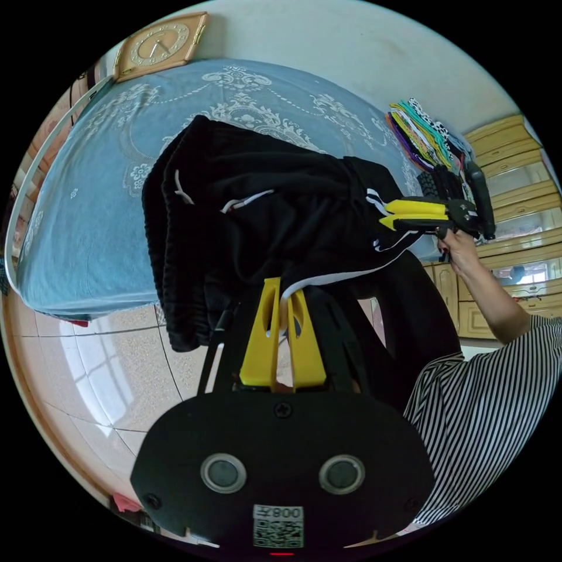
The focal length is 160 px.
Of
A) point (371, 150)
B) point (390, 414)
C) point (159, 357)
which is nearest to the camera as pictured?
point (390, 414)

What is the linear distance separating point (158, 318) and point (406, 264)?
0.889m

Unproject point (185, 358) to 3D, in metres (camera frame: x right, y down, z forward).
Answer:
(-0.434, 0.325, 0.617)

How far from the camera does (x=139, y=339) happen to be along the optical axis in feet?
1.781

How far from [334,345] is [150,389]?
92.7 centimetres

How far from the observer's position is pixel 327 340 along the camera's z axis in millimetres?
77

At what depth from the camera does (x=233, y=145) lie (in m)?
0.204

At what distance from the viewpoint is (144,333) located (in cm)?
55.5

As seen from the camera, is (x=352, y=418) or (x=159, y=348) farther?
(x=159, y=348)

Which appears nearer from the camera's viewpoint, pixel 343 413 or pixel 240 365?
pixel 343 413

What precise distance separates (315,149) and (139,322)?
88.3 centimetres

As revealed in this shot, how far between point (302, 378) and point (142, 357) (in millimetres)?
854

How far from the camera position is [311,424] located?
42 millimetres

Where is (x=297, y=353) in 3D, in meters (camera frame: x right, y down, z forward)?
(0.007, 0.031, 0.071)

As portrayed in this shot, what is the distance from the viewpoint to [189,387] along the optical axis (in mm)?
609

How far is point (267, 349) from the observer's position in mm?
73

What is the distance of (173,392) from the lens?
0.575 meters
